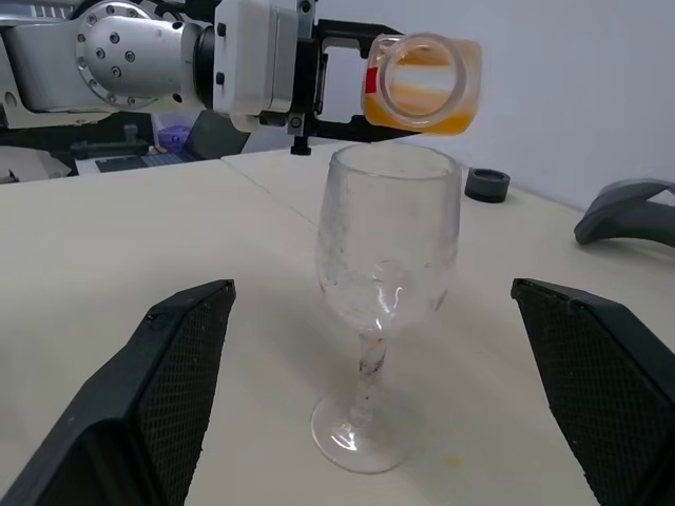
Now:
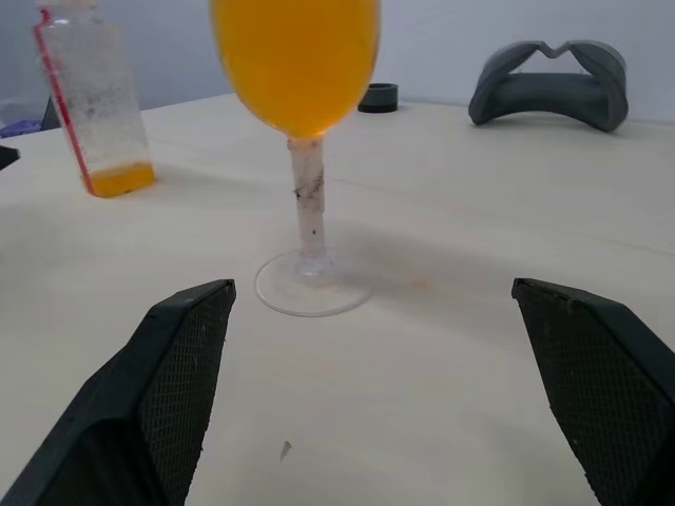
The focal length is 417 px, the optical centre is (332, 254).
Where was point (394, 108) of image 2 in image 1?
[502, 200]
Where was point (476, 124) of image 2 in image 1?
[580, 244]
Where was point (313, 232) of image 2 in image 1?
[366, 398]
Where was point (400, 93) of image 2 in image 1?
[513, 180]
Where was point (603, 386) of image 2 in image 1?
on the gripper
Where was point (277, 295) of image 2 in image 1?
[327, 434]
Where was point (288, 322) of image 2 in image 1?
[328, 468]
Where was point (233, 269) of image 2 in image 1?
[298, 388]
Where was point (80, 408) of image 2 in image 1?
on the gripper
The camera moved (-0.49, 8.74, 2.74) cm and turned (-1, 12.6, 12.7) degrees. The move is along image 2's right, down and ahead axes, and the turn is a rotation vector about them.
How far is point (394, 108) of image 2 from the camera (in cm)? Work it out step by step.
In image 1: (502, 200)
Lens distortion: small
Corrected for the turn = (502, 200) rotated by (1, -12.6, -12.7) degrees = (388, 172)
Disparity in y = 172 - 108 = 64 px
Pixels from centre = 172 - 254 = -82 px
Depth = (focal length * move down - pixels from centre * move ahead) / disparity = (417 * 8.74 - (-82) * 2.74) / 64 = (3644.58 - (-224.68)) / 64 = 3869.26 / 64 = 60.5 cm
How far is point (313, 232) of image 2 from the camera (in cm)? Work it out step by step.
In image 1: (366, 398)
Lens distortion: small
Corrected for the turn = (366, 398) rotated by (1, -12.6, -12.7) degrees = (305, 389)
Disparity in y = 389 - 232 = 157 px
Pixels from centre = 389 - 254 = 135 px
Depth = (focal length * move down - pixels from centre * move ahead) / disparity = (417 * 8.74 - 135 * 2.74) / 157 = (3644.58 - 369.9) / 157 = 3274.68 / 157 = 20.9 cm
